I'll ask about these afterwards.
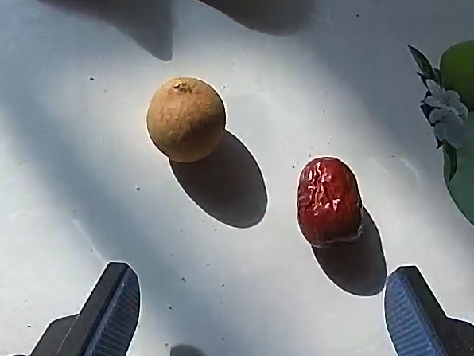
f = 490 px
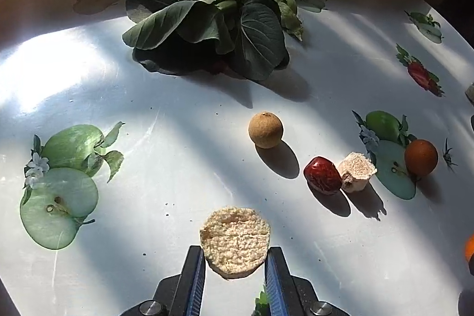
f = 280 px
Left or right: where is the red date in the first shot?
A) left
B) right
B)

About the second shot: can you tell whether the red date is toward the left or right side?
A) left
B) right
B)

